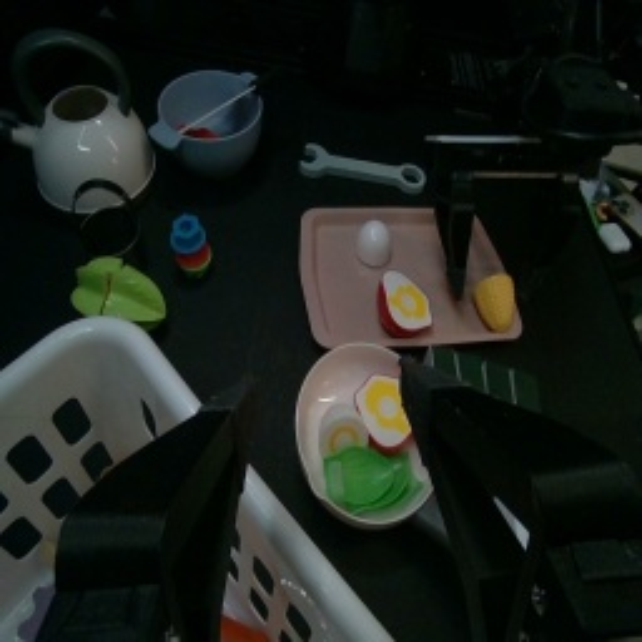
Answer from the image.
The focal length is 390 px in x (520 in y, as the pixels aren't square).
Estimate the distance from the camera to the kettle near (81, 141).
[A] 62.9 cm [B] 39.8 cm
Answer:
[B] 39.8 cm
From this vantage point, how far off is the wrench near (364, 171)?
[A] 210.7 cm [B] 129.7 cm [C] 79.8 cm [D] 49.1 cm
Answer:
[D] 49.1 cm
In this picture, how far from the camera is the white egg near (374, 242)?
[A] 42.0 cm [B] 331.7 cm [C] 83.6 cm [D] 166.5 cm
Answer:
[A] 42.0 cm
distance camera the point at (598, 201)
[A] 81.4 cm [B] 32.6 cm [C] 51.5 cm [D] 20.6 cm
Answer:
[C] 51.5 cm
If I drew a straight line from the point at (372, 151) to the wrench near (364, 171), how long would it be?
[A] 4.6 cm [B] 2.3 cm [C] 1.2 cm
Answer:
[A] 4.6 cm
How far away does the point at (364, 568) sit from the point where this was shot?
[A] 28.7 cm [B] 43.2 cm
Answer:
[A] 28.7 cm
Tell which is farther away: the point at (166, 242) or the point at (372, 151).
[A] the point at (372, 151) [B] the point at (166, 242)
Answer:
[A] the point at (372, 151)
